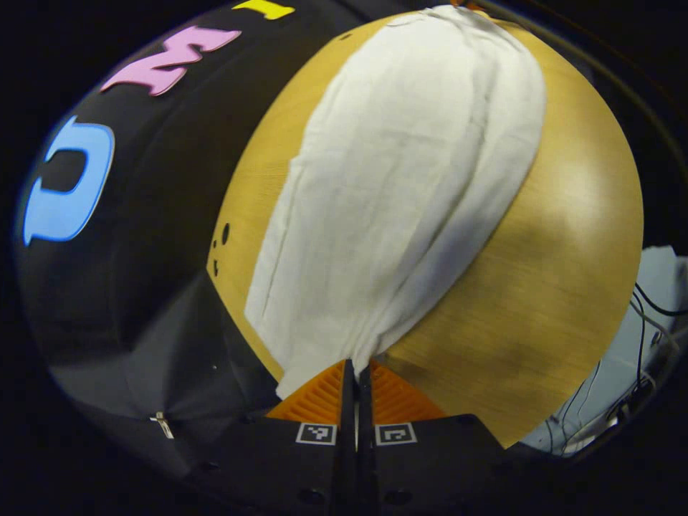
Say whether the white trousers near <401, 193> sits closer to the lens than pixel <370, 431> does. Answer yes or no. no
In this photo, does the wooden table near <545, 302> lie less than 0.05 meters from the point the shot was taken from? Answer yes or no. no
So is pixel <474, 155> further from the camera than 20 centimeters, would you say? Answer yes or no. no
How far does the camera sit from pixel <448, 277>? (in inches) roughly 5.1 inches
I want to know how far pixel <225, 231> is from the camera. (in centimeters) roughly 53.7 centimeters
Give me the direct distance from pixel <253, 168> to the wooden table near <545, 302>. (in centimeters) roughly 58.6 centimeters
